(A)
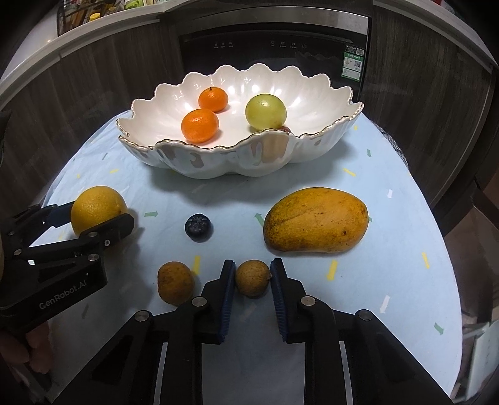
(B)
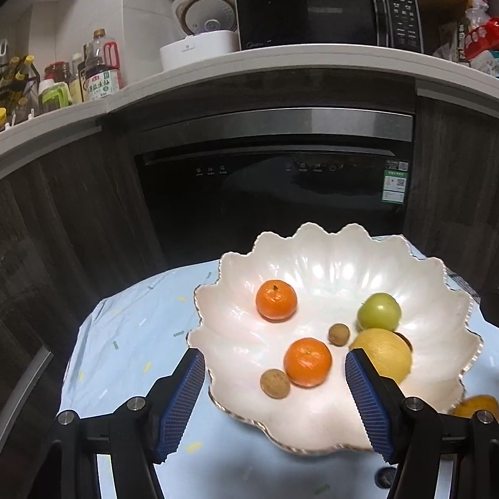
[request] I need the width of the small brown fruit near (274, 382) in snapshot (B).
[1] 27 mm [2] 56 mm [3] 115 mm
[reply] 1
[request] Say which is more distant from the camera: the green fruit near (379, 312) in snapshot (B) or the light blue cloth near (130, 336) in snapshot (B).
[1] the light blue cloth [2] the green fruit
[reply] 1
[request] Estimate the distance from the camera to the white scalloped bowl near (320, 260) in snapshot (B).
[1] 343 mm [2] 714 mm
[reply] 1
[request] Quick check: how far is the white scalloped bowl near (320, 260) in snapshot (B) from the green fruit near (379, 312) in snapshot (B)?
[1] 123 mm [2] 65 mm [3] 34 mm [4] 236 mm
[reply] 1
